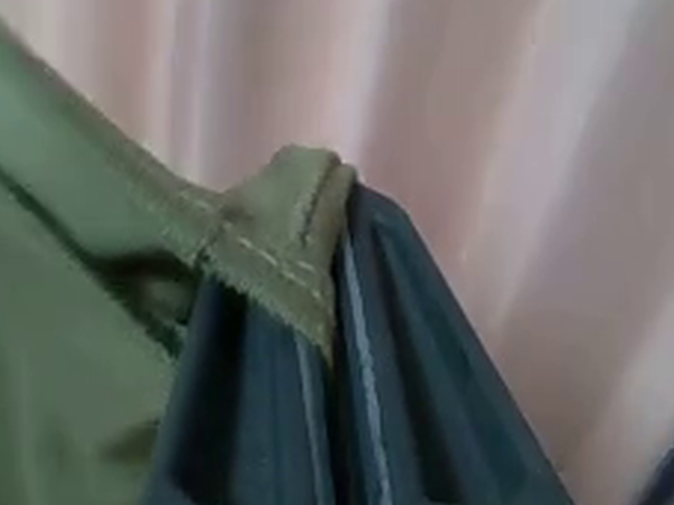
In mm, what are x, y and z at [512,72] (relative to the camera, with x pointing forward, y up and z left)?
(709, 129, -123)

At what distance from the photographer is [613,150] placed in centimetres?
71.0

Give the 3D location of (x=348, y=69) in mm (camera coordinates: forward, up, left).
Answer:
(808, 152, -8)

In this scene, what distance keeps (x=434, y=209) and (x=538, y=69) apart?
172 millimetres

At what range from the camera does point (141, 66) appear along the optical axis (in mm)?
938

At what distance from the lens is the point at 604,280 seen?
2.549ft

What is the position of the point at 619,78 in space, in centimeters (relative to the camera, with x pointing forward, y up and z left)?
(67.5, 11.8, -18.9)

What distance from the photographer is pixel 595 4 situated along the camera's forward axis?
655mm

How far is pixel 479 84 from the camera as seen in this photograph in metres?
0.722

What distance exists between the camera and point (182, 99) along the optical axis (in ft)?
3.102

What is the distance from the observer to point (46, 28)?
99.9 centimetres

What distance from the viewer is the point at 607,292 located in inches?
30.80

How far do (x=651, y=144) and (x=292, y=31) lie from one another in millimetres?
297

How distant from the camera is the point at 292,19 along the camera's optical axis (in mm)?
790
